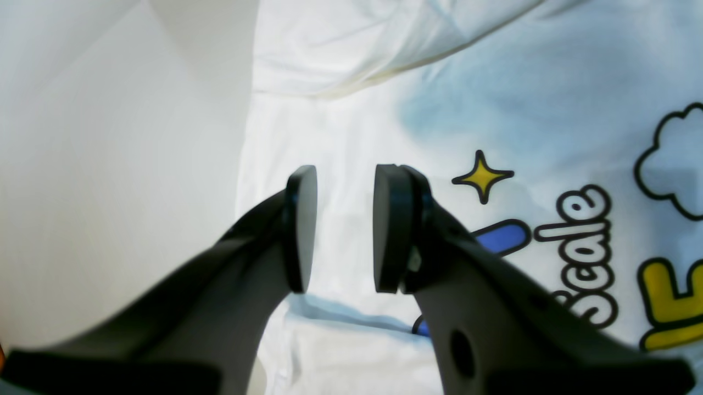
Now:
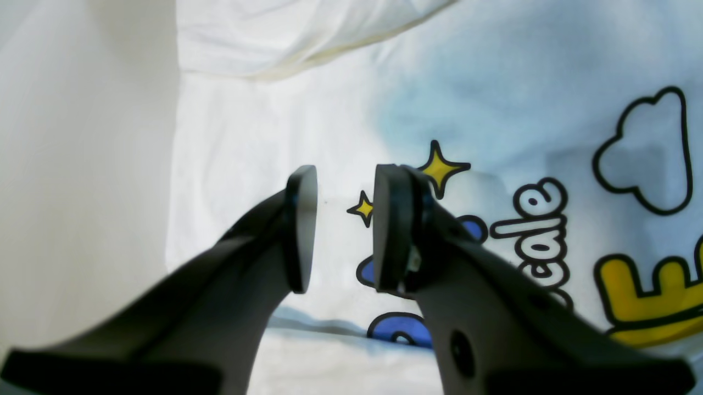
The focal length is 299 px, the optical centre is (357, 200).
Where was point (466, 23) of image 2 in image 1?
[508, 47]
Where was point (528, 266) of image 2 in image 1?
[572, 269]
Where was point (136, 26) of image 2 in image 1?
[213, 53]
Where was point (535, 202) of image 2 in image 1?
[578, 207]
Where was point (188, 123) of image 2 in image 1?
[255, 135]
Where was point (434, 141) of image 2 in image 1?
[479, 151]
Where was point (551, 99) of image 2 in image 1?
[590, 113]
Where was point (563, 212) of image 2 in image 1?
[607, 217]
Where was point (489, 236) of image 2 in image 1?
[532, 239]
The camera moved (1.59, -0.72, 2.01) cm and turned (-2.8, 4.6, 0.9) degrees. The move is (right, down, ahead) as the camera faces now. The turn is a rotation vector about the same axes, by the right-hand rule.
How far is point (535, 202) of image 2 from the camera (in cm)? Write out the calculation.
Same point in image 1: (578, 207)
Lens distortion: small
Corrected for the turn = (578, 207) rotated by (2.8, -4.6, -0.9) degrees = (543, 189)
Disparity in y = 189 - 202 = -13 px
Pixels from centre = 189 - 200 = -11 px
Depth = (focal length * move down - pixels from centre * move ahead) / disparity = (299 * (-0.72) - (-11) * 2.01) / (-13) = (-215.28 - (-22.11)) / (-13) = -193.17 / (-13) = 14.9 cm
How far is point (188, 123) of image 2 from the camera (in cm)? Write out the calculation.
Same point in image 1: (255, 135)
Lens distortion: small
Corrected for the turn = (255, 135) rotated by (2.8, -4.6, -0.9) degrees = (225, 119)
Disparity in x = 225 - 188 = 37 px
Pixels from centre = 225 - 357 = -132 px
Depth = (focal length * move right - pixels from centre * move ahead) / disparity = (299 * 1.59 - (-132) * 2.01) / 37 = (475.41 - (-265.32)) / 37 = 740.73 / 37 = 20.0 cm
